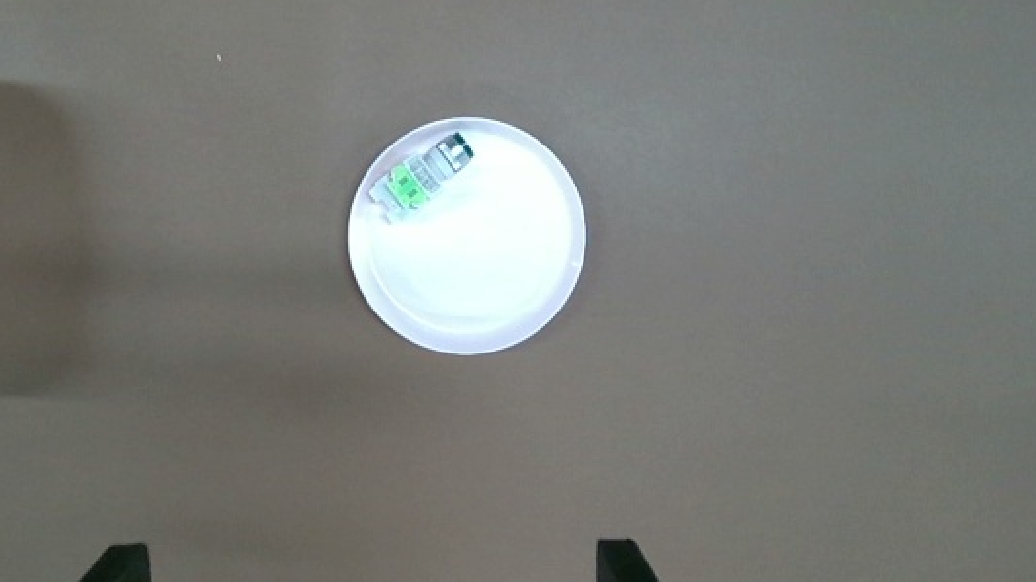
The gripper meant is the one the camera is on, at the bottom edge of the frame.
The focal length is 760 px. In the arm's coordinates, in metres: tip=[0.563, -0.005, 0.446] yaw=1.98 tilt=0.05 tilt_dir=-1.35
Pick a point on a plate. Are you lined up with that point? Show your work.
Plate: at (470, 276)
Spot straight below the gripper: (431, 294)
Offset right in the image ≈ 0.031 m
Offset up in the image ≈ 0.015 m
Image right, in the arm's axes = (cos(yaw), sin(yaw)) = (cos(1.98), sin(1.98)) = (-0.398, 0.917)
Image up, in the arm's axes = (-sin(yaw), cos(yaw)) = (-0.917, -0.398)
Move = offset right * image right + offset up * image up = 0.031 * (-0.398, 0.917) + 0.015 * (-0.917, -0.398) = (-0.026, 0.022) m
Target = tip + move = (0.563, -0.005) + (-0.026, 0.022) = (0.537, 0.017) m
Length of the move = sqrt((-0.026)^2 + 0.022^2) = 0.034 m
Lined up (within 0.02 m)? 0.034 >= 0.02, so no
